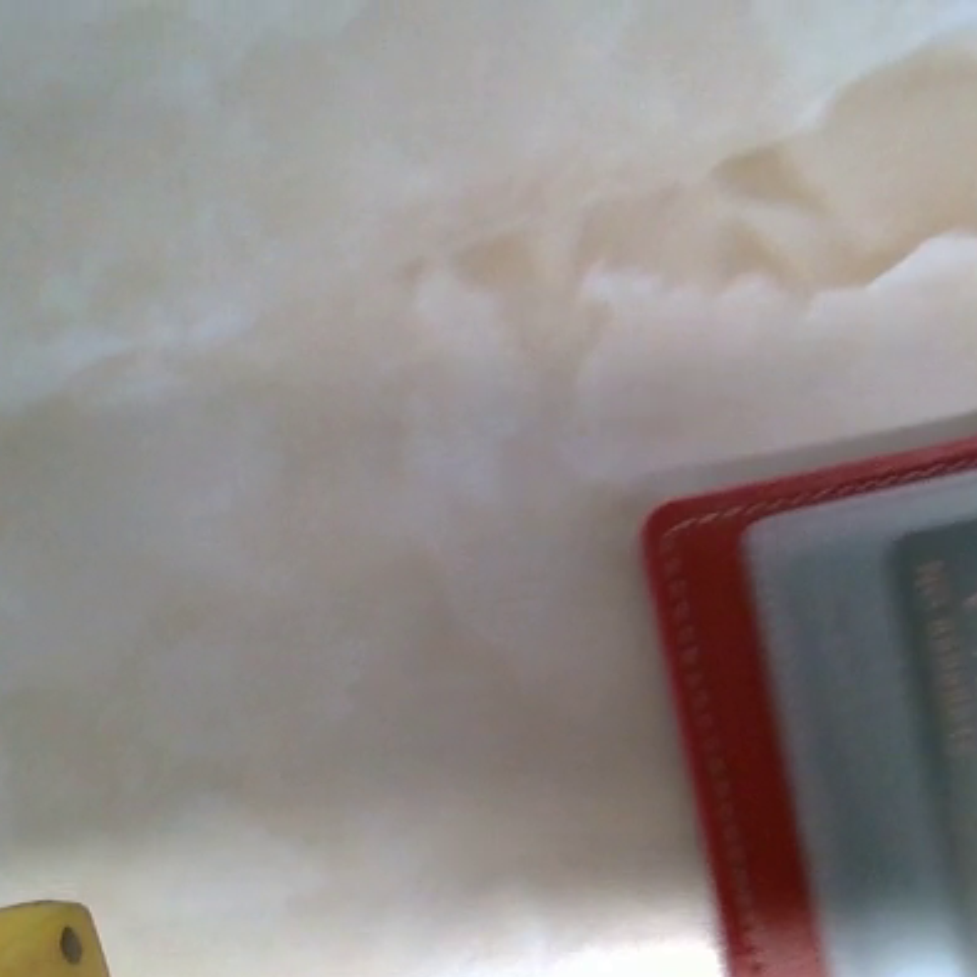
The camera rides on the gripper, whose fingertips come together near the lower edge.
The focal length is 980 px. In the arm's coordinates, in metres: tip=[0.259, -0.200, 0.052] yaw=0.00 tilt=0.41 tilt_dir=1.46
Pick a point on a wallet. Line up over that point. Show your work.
Wallet: at (702, 794)
Spot straight below the gripper: (574, 840)
Gap right in the picture: about 0.018 m
Gap up in the picture: about 0.007 m
Picture right, in the arm's axes = (cos(yaw), sin(yaw)) = (cos(0.00), sin(0.00)) = (1.000, 0.000)
Picture up, in the arm's axes = (-sin(yaw), cos(yaw)) = (0.000, 1.000)
Move = gap right * picture right + gap up * picture up = 0.018 * (1.000, 0.000) + 0.007 * (0.000, 1.000) = (0.018, 0.007) m
New position = tip + move = (0.259, -0.200) + (0.018, 0.007) = (0.277, -0.193) m
Length of the move = sqrt(0.018^2 + 0.007^2) = 0.019 m
Lined up before moving (within 0.02 m)? 0.019 < 0.02, so yes
